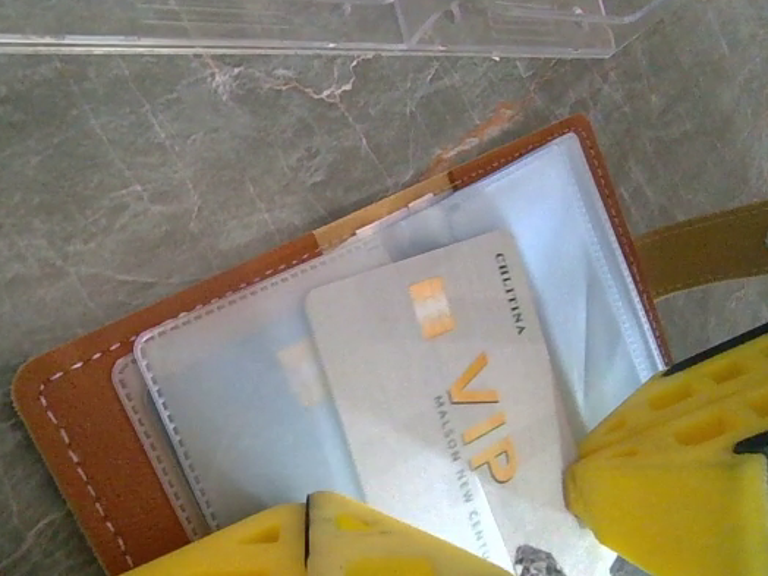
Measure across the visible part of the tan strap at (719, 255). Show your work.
True size: about 1.8 cm
Edge pixels: (709, 216), (725, 279)
Size in pixels = sqrt((725 - 709)^2 + (279 - 216)^2) = 65 px
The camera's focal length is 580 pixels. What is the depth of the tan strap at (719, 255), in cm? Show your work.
Depth = focal length * true size / size in pixels = 580 * 1.8 / 65 = 16.1 cm
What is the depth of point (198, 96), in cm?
10.7
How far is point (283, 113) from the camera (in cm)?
11.6
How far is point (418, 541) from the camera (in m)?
0.074
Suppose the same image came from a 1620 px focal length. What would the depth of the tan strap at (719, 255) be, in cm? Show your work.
Depth = focal length * true size / size in pixels = 1620 * 1.8 / 65 = 44.9 cm
